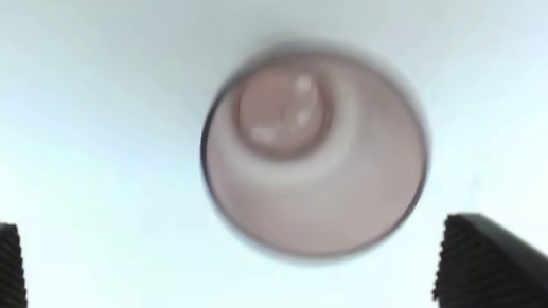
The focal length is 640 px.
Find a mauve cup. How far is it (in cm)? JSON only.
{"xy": [316, 145], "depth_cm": 28.3}
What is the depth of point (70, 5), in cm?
28.5
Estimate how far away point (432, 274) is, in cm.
28.3
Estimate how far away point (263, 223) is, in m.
0.28
